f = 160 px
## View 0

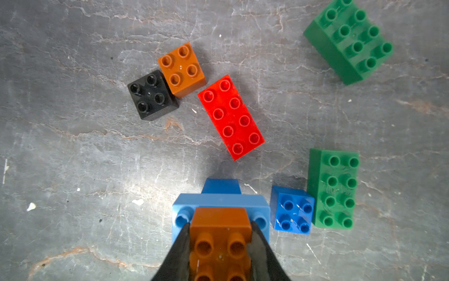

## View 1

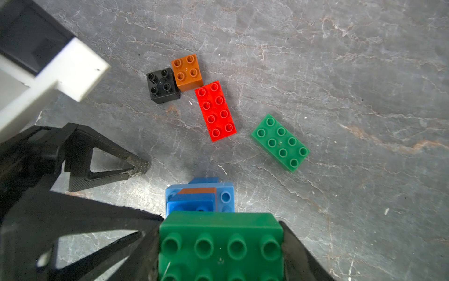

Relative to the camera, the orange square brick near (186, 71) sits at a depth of 192 mm.
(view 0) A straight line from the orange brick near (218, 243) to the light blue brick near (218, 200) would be 30 mm long.
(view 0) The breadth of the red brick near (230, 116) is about 31 mm.
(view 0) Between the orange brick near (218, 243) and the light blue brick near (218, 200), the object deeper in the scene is the light blue brick.
